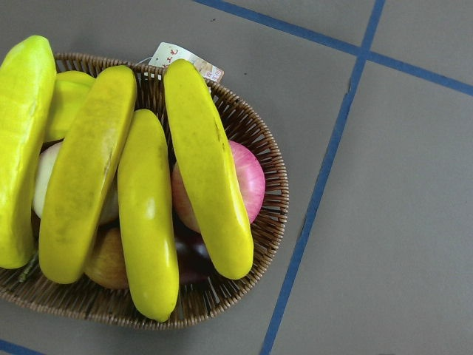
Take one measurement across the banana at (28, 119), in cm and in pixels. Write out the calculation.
Physical size: about 17.4 cm
Endpoints: (28, 38), (28, 260)
Apparent size = 260 - 38 = 222 px
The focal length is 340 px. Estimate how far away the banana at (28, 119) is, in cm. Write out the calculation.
Distance = focal length * physical size / apparent size = 340 * 17.4 / 222 = 26.6 cm
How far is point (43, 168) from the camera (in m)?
0.268
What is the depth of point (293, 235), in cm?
34.6
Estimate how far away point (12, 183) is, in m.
0.237
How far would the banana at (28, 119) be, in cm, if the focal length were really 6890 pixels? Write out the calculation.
Distance = focal length * physical size / apparent size = 6890 * 17.4 / 222 = 540.0 cm
